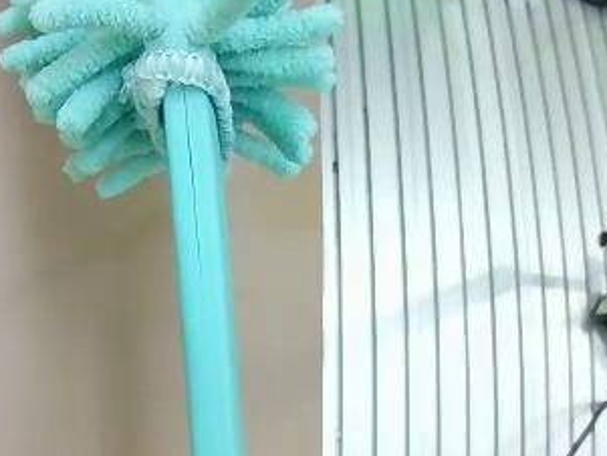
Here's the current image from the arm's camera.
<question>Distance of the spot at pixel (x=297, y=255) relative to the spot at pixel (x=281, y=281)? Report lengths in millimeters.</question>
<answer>19 mm.</answer>
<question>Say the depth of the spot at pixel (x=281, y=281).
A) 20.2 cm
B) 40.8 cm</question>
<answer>B</answer>
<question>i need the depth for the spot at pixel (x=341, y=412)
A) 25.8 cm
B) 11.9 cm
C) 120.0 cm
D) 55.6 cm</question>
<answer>D</answer>
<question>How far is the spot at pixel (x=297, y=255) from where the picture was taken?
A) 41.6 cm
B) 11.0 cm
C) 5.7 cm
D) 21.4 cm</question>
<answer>A</answer>
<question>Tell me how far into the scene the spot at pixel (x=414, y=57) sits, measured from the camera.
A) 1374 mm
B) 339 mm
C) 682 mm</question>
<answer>C</answer>
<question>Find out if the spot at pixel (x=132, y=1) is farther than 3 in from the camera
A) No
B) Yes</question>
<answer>B</answer>
